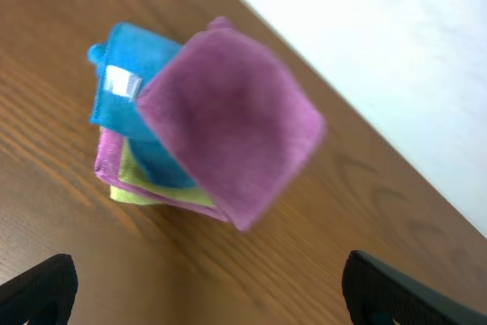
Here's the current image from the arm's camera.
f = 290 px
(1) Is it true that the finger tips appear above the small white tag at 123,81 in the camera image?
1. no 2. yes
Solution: 1. no
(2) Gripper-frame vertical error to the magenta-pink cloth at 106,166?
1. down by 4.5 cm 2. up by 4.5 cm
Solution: 1. down by 4.5 cm
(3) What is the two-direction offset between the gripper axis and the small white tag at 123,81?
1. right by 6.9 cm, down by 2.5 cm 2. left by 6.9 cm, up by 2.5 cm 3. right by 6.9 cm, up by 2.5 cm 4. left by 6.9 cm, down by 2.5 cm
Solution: 2. left by 6.9 cm, up by 2.5 cm
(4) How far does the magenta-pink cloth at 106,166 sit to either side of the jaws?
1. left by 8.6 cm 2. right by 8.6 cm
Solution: 1. left by 8.6 cm
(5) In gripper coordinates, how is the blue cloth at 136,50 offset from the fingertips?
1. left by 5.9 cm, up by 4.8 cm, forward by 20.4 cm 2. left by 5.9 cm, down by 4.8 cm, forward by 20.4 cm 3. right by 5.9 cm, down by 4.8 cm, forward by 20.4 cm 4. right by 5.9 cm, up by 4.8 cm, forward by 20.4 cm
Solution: 1. left by 5.9 cm, up by 4.8 cm, forward by 20.4 cm
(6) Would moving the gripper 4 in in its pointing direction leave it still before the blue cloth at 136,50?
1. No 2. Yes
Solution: 2. Yes
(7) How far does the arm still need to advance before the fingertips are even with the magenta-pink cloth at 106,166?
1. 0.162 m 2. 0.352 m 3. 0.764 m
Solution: 1. 0.162 m
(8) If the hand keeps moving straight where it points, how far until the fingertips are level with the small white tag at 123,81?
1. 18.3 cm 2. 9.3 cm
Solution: 1. 18.3 cm
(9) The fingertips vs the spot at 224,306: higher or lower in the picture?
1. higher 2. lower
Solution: 1. higher
